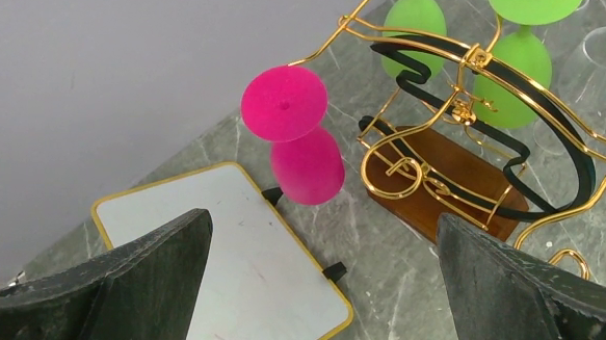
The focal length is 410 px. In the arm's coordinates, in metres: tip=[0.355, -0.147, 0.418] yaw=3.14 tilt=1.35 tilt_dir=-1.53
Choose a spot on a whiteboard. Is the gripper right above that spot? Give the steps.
Whiteboard: pixel (234, 271)
Spot straight below the gripper: (389, 335)
Error right in the picture: about -0.177 m
Error up in the picture: about 0.065 m
Picture right, in the arm's axes = (cos(yaw), sin(yaw)) = (cos(3.14), sin(3.14)) = (-1.000, 0.002)
Picture up, in the arm's axes = (-sin(yaw), cos(yaw)) = (-0.002, -1.000)
Move = error right * picture right + error up * picture up = -0.177 * (-1.000, 0.002) + 0.065 * (-0.002, -1.000) = (0.177, -0.065) m
Goal = tip + move = (0.355, -0.147) + (0.177, -0.065) = (0.532, -0.212) m
Distance to move = sqrt(0.177^2 + (-0.065)^2) = 0.189 m
Lined up (within 0.02 m)? 0.189 >= 0.02, so no
